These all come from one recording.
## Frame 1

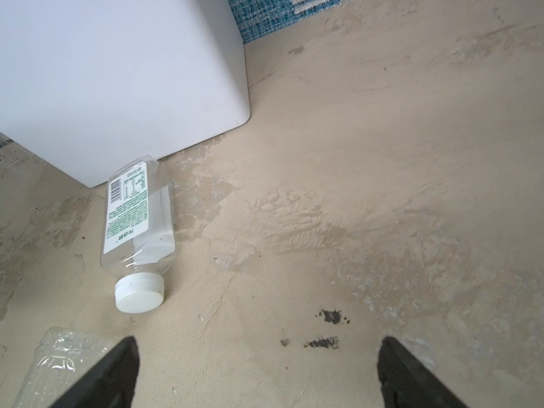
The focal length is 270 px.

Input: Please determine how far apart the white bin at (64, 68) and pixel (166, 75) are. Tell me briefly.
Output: Around 96 mm.
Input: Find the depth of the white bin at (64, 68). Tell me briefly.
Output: About 257 mm from the camera.
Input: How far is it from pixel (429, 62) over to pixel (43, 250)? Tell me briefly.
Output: Roughly 517 mm.
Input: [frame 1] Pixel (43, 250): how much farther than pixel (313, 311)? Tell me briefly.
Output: Estimated 157 mm.
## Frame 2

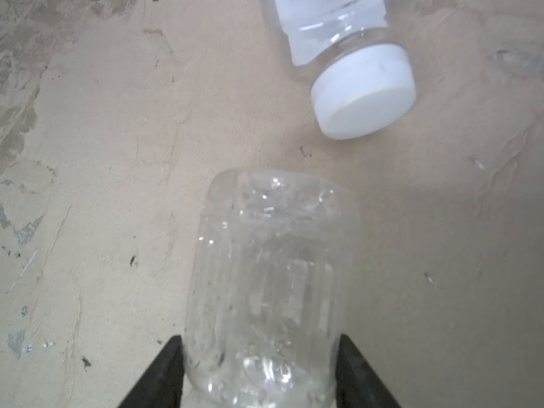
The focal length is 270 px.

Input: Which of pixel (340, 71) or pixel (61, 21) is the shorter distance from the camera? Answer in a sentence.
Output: It looks like pixel (340, 71) is nearer.
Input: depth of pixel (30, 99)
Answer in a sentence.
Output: The depth is 209 mm.
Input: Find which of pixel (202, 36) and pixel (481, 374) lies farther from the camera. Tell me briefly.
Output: pixel (202, 36)
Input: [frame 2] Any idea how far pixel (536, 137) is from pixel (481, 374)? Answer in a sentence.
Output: They're about 96 mm apart.
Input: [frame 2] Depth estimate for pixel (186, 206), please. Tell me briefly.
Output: 160 mm, roughly.
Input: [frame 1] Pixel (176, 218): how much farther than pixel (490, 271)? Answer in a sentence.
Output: The gap is 121 mm.
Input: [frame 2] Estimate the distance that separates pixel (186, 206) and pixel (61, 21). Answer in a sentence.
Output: It's about 190 mm.
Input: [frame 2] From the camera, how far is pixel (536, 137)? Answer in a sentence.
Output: The depth is 123 mm.
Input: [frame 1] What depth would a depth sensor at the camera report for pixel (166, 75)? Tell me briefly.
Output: Roughly 276 mm from the viewpoint.
